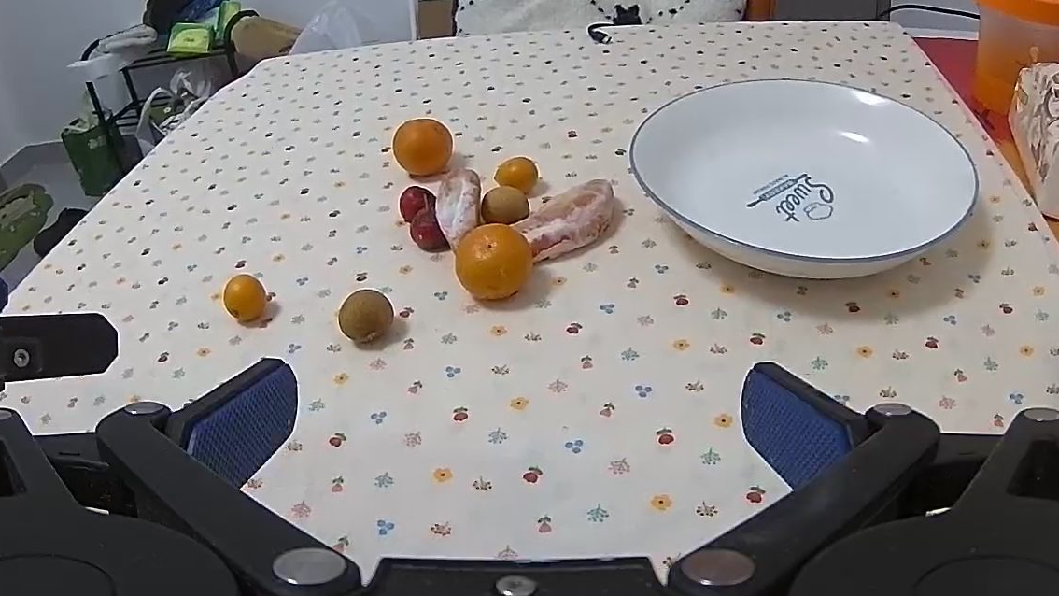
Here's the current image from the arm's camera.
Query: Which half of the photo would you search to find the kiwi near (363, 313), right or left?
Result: left
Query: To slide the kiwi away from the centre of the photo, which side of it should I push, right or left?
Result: right
